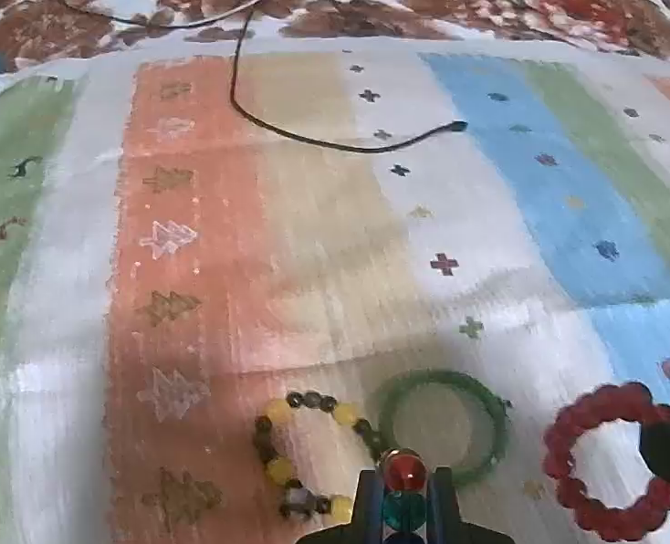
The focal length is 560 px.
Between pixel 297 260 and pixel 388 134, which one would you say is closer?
pixel 297 260

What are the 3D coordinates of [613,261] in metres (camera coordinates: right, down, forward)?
(0.217, -0.013, 0.403)

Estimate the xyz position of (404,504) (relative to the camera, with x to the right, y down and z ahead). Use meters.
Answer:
(0.014, 0.048, 0.108)

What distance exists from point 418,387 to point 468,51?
18.64 inches

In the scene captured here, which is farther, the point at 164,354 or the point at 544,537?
the point at 164,354

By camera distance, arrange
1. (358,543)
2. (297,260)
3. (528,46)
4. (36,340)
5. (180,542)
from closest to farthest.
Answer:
(358,543)
(180,542)
(36,340)
(297,260)
(528,46)

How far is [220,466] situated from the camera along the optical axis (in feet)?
0.924

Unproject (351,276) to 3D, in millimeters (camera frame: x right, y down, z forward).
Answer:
(11, 3, 379)

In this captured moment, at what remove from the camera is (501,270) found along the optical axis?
388mm

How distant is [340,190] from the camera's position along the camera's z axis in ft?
1.443

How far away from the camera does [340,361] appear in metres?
0.333

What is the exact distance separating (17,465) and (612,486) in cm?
34.5

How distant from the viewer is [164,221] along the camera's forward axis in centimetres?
40.5

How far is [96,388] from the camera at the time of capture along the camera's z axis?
306mm

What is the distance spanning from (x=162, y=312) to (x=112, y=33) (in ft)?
1.518

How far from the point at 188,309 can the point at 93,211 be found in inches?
5.21

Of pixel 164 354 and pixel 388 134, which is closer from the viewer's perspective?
pixel 164 354

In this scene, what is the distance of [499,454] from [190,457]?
6.82 inches

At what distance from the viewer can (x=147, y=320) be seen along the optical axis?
343mm

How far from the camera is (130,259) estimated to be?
0.377m

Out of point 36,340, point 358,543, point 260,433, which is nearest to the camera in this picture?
point 358,543

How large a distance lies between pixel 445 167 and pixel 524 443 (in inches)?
9.92

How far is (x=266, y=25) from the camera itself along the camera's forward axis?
2.100ft
